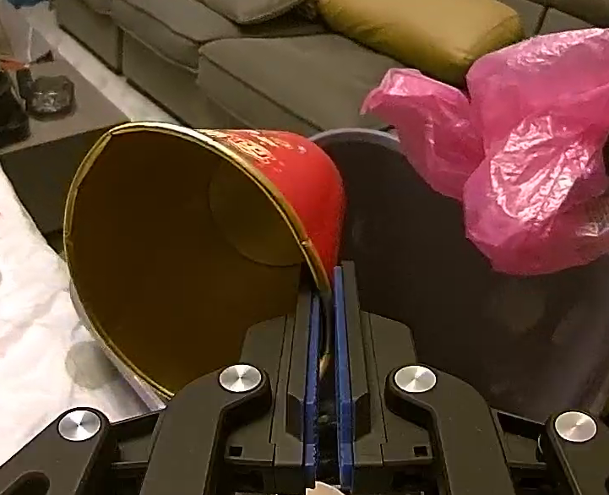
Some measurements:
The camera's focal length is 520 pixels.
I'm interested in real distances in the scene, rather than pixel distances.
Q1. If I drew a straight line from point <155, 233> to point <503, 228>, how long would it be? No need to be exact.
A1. about 102 millimeters

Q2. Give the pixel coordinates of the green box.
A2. green box not visible

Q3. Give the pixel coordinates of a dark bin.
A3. <500, 334>

